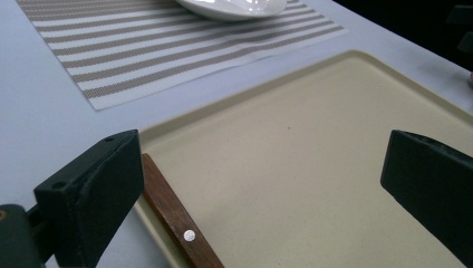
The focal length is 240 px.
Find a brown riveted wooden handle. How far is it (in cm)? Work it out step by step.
Pixel: (170, 210)
Opposite edges: (163, 223), (184, 209)
Span in the image = √((184 - 163)² + (223 - 209)²) = 25 px
Physical span ≈ 1.3 cm
Distance from the camera = focal length × physical span / span in the image = 240 × 1.3 / 25 = 12.5 cm
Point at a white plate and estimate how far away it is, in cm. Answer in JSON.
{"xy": [233, 13], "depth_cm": 30.1}
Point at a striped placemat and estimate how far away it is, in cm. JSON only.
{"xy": [133, 47], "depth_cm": 25.7}
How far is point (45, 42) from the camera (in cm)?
22.9
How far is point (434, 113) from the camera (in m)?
0.31
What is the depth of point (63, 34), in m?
0.24
